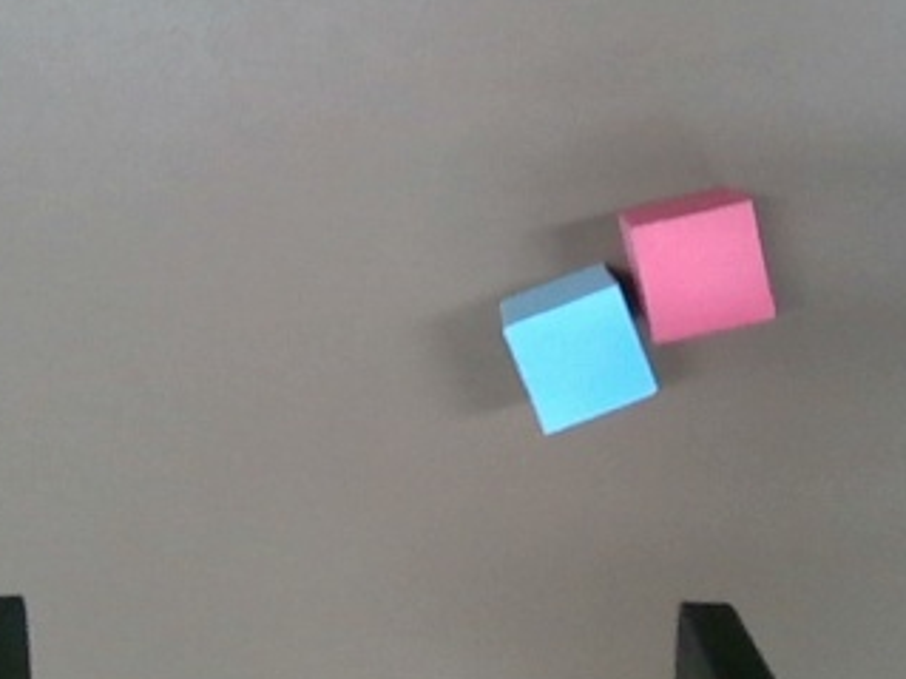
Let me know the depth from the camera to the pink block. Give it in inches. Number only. 21.1
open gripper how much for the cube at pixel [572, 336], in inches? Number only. 2.4
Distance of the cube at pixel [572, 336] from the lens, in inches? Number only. 21.4
